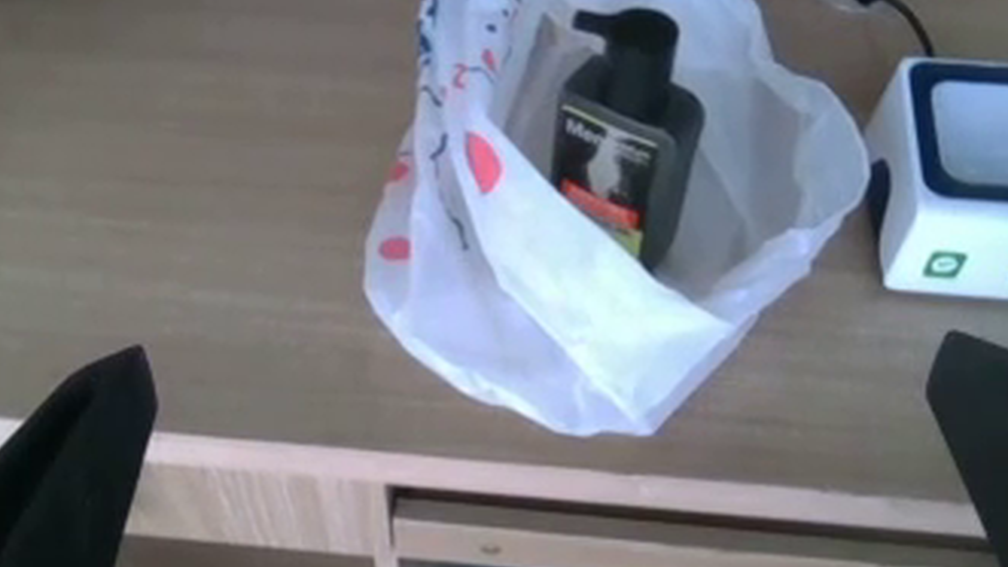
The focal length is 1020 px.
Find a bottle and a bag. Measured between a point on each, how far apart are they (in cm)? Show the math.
Bottle: at (631, 114), depth ≈ 43.9 cm
Bag: at (570, 336), depth ≈ 42.7 cm
Gap across the image ≈ 10.2 cm
Depth gap = 43.9 - 42.7 = 1.2 cm
Distance = sqrt(gap across the image^2 + depth gap^2) = sqrt(10.2^2 + 1.2^2) = 10.3 cm
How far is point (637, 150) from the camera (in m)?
0.45
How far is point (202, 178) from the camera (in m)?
0.56
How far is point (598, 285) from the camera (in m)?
0.41
